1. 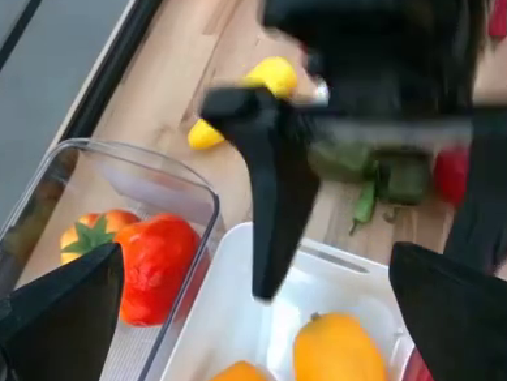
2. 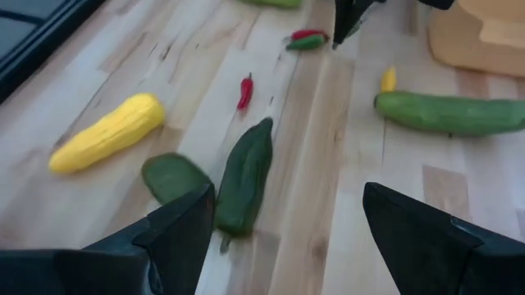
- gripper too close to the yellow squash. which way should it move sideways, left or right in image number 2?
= right
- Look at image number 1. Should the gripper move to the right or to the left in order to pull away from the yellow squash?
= left
